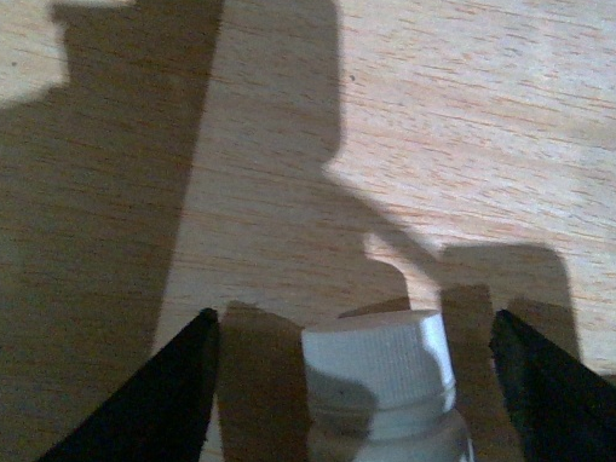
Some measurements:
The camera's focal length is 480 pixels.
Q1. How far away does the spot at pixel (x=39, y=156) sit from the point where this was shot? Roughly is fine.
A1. It's about 0.11 m away.

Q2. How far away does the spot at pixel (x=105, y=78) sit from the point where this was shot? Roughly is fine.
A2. It's about 0.11 m away.

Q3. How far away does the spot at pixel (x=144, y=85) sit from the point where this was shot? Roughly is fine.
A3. It's about 0.11 m away.

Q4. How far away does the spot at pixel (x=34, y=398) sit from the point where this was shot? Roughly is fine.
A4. It's about 0.10 m away.

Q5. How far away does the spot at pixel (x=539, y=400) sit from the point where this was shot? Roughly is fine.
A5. It's about 0.09 m away.

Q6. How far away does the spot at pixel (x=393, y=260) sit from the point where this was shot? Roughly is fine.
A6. It's about 0.11 m away.

